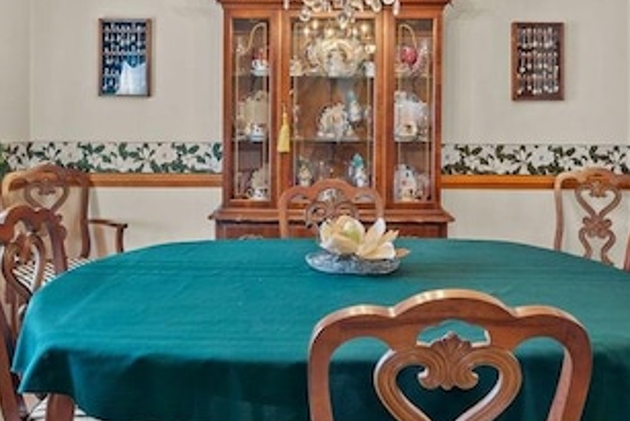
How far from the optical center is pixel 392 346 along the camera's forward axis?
107 centimetres

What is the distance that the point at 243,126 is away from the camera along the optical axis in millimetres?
3514

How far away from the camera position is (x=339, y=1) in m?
1.99

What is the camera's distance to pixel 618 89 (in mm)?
3665

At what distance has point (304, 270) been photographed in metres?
2.08

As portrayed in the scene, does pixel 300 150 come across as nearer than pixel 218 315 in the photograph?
No

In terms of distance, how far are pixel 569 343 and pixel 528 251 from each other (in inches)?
50.6

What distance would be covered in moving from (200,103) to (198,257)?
176 cm

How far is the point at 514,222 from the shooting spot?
3789mm

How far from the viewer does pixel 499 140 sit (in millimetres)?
3720

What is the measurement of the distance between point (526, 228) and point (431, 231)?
2.51ft

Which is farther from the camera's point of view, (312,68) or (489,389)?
(312,68)

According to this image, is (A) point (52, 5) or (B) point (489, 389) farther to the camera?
(A) point (52, 5)

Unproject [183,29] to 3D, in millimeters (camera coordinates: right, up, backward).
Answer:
(-807, 1118, -3664)

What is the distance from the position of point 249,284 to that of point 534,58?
8.49 feet

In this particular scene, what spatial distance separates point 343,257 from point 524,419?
0.80 metres

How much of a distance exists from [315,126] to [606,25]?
1902 mm

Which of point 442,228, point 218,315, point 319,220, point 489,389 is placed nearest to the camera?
point 489,389

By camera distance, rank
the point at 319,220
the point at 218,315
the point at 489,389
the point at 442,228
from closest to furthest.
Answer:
1. the point at 489,389
2. the point at 218,315
3. the point at 319,220
4. the point at 442,228

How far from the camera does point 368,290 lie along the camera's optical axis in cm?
185

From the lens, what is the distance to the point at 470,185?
3752 millimetres

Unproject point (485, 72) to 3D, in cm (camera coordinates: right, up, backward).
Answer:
(105, 85, -366)

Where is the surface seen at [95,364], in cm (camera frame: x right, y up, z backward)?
(-50, -34, -146)
